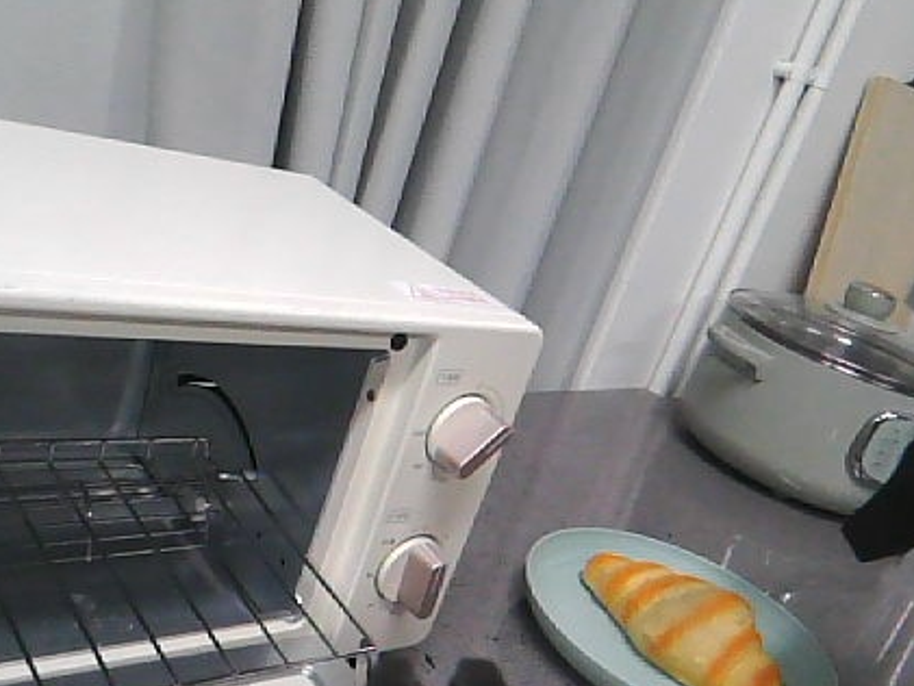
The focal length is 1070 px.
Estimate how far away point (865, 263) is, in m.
1.189
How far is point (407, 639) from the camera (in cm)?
52.2
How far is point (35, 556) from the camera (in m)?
0.503
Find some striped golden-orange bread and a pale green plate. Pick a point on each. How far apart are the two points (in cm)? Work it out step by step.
Striped golden-orange bread: pixel (695, 628), depth ≈ 61.7 cm
Pale green plate: pixel (585, 634), depth ≈ 63.0 cm
Gap across the image ≈ 6.2 cm
Depth gap = 63.0 − 61.7 = 1.3 cm
Distance = √(gap across the image² + depth gap²) = √(6.2² + 1.3²) = 6.3 cm
